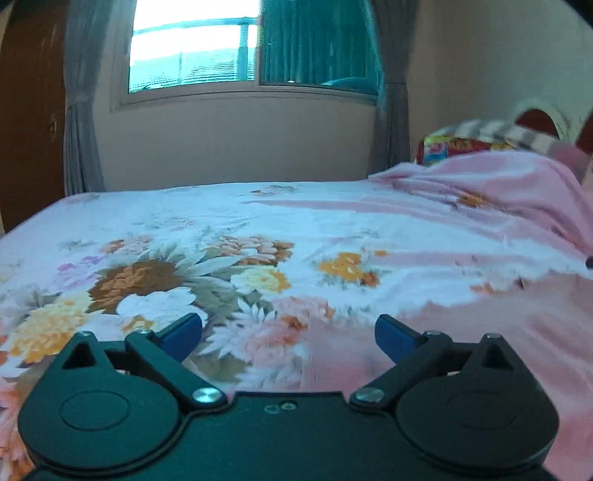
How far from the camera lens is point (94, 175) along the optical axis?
1.144 m

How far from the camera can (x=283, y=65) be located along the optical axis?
131.9cm

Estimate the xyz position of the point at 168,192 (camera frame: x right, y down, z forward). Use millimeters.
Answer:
(-330, -165, 700)

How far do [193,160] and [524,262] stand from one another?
139.3 centimetres

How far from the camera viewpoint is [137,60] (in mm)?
1108

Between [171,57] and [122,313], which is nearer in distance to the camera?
[122,313]

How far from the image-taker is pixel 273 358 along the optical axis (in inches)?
7.56

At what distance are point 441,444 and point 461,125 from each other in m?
1.037

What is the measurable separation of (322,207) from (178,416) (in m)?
0.518

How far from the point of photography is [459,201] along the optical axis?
58.1 cm

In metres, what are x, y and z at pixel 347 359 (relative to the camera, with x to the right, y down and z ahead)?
(0.044, 0.079, 0.190)

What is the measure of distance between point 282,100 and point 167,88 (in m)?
0.617

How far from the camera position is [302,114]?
4.370 ft

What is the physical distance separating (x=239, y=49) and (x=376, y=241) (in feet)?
4.800

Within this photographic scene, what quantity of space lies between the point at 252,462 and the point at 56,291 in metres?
0.342

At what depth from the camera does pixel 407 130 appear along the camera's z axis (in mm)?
1354

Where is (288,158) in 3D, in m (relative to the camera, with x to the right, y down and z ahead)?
(-0.003, -0.493, 1.396)

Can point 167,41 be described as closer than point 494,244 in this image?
No

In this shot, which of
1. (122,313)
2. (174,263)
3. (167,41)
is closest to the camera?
(122,313)

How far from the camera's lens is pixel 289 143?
1371 millimetres

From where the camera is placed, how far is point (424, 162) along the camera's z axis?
2.602ft

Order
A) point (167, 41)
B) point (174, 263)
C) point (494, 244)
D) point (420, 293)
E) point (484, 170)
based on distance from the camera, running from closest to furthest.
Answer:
point (420, 293) < point (174, 263) < point (494, 244) < point (484, 170) < point (167, 41)

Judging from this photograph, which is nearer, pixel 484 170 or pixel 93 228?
pixel 93 228
